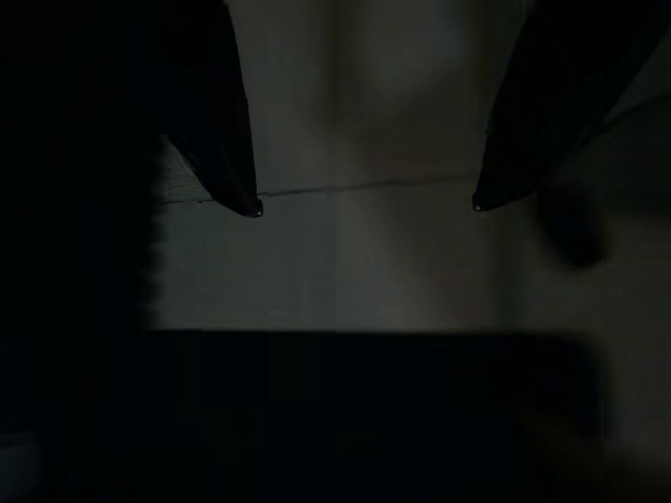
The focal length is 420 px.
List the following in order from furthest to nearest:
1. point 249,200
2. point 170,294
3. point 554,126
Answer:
point 170,294 > point 249,200 > point 554,126

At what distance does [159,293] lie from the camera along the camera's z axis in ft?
2.672

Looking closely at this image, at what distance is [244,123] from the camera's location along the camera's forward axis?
8.7 centimetres

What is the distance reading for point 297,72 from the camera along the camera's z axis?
808mm

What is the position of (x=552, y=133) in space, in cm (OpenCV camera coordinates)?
(4.0, -2.3, 7.6)

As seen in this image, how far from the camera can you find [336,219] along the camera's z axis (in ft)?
2.313

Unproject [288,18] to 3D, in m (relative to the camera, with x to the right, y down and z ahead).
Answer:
(-0.093, -0.486, 0.832)

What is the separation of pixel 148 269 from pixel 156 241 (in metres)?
0.062

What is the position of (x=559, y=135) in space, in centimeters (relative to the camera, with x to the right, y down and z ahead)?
(4.1, -2.3, 7.6)

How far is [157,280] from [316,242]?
34.4 cm

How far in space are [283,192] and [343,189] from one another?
0.362 ft

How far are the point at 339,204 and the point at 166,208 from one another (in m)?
0.376

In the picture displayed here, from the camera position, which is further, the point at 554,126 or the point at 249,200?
the point at 249,200

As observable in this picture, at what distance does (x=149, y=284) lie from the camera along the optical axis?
797 millimetres

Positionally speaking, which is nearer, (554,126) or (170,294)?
(554,126)

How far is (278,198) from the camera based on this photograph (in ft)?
2.460

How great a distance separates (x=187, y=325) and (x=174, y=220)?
0.695 feet

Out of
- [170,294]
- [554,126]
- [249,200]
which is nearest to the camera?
[554,126]

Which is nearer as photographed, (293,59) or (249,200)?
(249,200)

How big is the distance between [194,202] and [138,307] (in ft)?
0.740

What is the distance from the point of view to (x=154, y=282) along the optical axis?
2.665 feet

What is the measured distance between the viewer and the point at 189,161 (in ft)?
0.272

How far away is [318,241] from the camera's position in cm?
70.6
